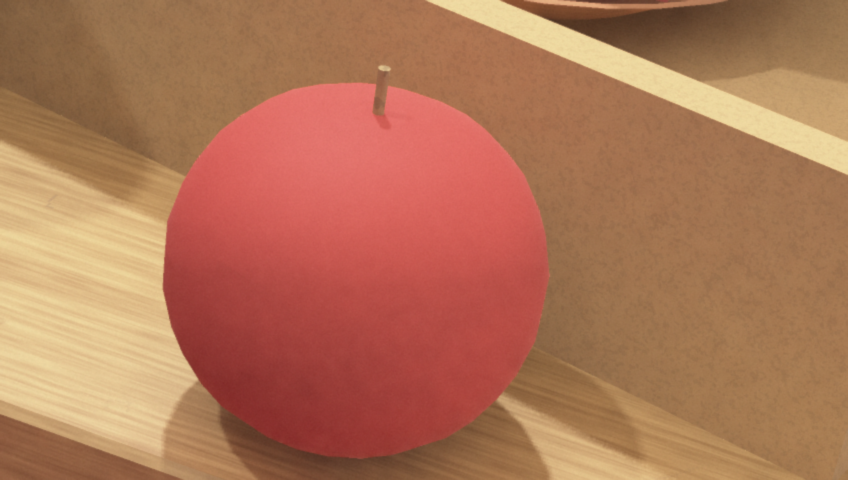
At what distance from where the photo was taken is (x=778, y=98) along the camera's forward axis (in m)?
0.609

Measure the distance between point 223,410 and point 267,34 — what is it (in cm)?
10.1

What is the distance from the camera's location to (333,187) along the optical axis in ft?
1.287

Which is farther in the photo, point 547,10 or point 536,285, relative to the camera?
point 547,10

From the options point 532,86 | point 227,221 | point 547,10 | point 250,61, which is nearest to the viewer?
point 227,221

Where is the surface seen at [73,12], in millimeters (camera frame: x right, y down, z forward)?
(-92, -60, 527)

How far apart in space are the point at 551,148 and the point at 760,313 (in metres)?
0.060

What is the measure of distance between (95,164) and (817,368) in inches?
7.83

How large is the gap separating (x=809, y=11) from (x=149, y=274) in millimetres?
282

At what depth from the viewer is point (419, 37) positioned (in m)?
0.466

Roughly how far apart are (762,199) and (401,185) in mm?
85

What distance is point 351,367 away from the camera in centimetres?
39.2

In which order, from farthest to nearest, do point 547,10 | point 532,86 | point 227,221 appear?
1. point 547,10
2. point 532,86
3. point 227,221

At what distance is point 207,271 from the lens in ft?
1.310

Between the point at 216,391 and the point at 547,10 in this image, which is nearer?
the point at 216,391

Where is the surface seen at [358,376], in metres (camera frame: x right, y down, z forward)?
(-0.013, 0.027, 0.393)

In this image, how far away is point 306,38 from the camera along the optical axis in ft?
1.592

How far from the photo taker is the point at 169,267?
1.357ft

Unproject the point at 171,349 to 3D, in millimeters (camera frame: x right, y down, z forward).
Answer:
(-58, 25, 459)

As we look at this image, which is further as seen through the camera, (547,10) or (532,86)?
(547,10)

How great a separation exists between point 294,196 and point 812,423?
13.2 cm

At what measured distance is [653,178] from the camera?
443mm

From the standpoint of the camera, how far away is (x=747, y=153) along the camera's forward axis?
1.402ft
